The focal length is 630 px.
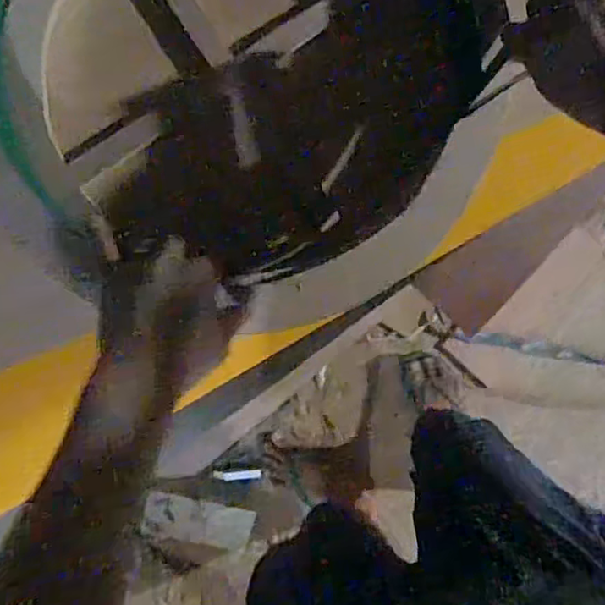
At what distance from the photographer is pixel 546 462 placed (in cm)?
139.4

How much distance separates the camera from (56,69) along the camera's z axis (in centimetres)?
55.9

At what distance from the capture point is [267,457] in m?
1.374

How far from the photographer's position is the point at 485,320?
4.489ft

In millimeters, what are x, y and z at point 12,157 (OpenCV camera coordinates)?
(-263, -131, 556)

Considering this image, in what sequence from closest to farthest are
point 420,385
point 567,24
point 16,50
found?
point 567,24 → point 16,50 → point 420,385

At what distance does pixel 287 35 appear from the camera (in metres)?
0.563

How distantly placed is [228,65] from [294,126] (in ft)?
0.278

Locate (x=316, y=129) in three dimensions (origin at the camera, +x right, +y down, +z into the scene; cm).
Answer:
(1.3, -16.0, 57.1)

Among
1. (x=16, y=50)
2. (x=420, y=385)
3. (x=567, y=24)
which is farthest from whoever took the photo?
(x=420, y=385)

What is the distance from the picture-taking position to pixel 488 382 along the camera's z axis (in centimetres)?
137.5

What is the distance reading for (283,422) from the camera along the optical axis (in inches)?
54.05

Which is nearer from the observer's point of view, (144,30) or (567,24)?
(567,24)

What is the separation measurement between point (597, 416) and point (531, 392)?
155 mm

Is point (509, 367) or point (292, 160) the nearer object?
point (292, 160)

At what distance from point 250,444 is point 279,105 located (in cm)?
93.9

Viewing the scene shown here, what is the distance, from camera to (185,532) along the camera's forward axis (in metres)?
1.378

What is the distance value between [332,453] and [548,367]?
0.497 meters

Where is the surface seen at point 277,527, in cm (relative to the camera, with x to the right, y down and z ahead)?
(-5.3, 46.0, 136.1)

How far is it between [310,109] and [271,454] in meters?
0.948

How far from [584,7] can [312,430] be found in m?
1.077

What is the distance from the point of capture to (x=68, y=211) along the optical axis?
1.880 feet
